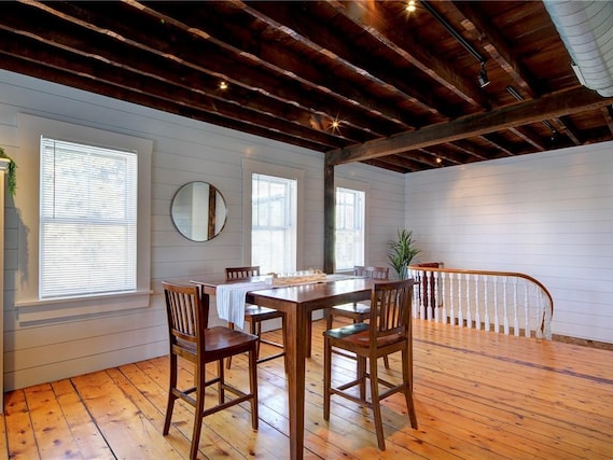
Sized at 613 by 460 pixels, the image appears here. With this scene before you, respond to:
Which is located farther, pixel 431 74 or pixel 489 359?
pixel 489 359

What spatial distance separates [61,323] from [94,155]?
5.12ft

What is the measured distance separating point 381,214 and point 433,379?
3813 millimetres

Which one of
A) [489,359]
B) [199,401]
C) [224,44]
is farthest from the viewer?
[489,359]

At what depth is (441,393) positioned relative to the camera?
2899 mm

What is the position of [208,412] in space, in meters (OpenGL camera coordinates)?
(-0.58, -1.07, -2.01)

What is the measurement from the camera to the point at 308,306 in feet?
6.86

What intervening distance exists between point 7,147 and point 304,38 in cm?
253

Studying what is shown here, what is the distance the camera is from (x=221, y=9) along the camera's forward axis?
2.29m

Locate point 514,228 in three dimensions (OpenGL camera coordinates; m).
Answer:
(3.36, 0.02, -5.75)

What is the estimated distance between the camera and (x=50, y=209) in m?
2.92

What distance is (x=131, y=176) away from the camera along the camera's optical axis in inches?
135

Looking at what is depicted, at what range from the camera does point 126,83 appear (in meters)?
2.98

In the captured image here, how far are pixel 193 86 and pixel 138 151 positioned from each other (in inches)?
36.5

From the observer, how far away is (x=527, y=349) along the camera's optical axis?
408 cm

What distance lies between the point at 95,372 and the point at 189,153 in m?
2.39

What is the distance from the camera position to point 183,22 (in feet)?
7.05

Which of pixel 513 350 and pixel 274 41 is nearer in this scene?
pixel 274 41

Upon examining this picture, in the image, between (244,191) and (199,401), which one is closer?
(199,401)

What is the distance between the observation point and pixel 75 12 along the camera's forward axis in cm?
208

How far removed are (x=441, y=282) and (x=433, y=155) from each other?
2103 mm

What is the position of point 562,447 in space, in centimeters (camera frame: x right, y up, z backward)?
(157, -134, -219)

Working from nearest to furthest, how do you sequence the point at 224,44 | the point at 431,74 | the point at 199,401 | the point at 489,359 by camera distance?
the point at 199,401, the point at 224,44, the point at 431,74, the point at 489,359
